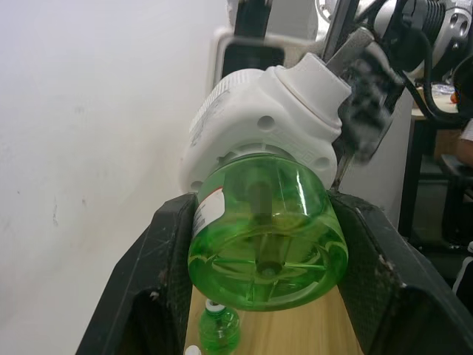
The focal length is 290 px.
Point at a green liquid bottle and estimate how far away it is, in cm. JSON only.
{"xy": [268, 249], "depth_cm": 7.1}
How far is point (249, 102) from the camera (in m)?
0.089
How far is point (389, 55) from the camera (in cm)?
22.4
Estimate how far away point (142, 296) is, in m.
0.057
